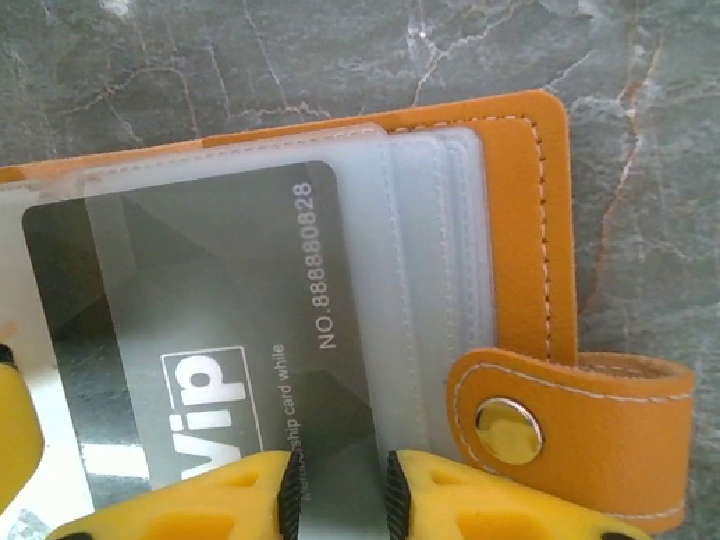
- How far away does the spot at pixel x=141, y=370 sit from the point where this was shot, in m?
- 0.092 m
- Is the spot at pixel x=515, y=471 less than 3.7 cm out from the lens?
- no
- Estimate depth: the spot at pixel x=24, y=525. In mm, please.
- 107 mm
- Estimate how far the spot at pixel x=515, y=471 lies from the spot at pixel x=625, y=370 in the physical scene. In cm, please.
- 2.3 cm
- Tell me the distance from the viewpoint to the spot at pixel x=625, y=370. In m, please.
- 0.083 m
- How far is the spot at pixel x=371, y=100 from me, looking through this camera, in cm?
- 9.1 cm
